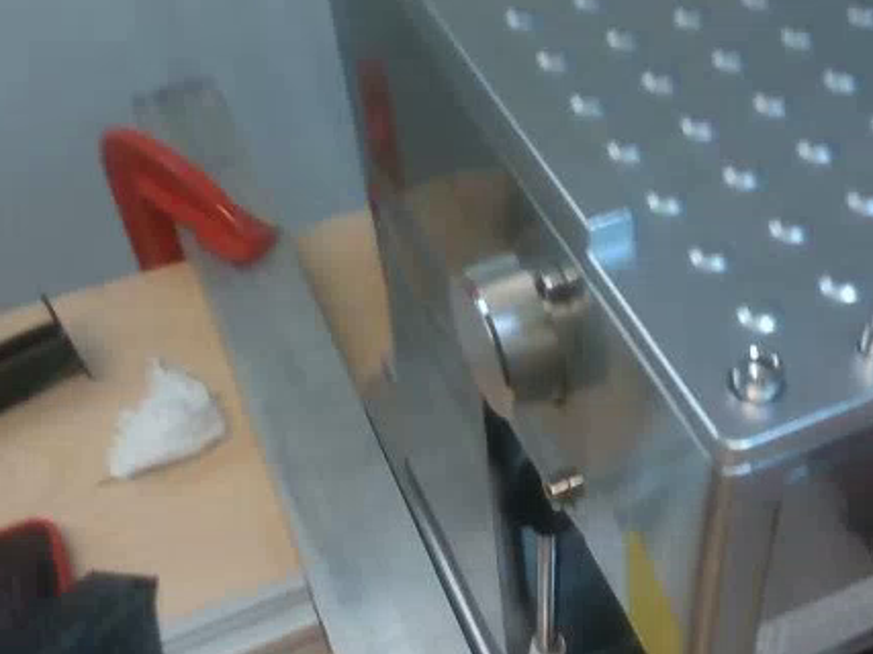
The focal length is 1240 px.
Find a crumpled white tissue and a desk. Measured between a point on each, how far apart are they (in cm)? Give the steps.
Crumpled white tissue: at (164, 417), depth ≈ 61.6 cm
Desk: at (119, 520), depth ≈ 60.9 cm
Difference in the image plane ≈ 5.3 cm
Depth difference = 61.6 - 60.9 = 0.7 cm
Straight-line distance = √(difference in the image plane² + depth difference²) = √(5.3² + 0.7²) = 5.3 cm
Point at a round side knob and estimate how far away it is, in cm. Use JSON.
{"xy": [518, 325], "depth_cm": 28.5}
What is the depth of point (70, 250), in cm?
78.9
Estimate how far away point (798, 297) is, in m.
0.239
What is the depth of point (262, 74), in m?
0.786
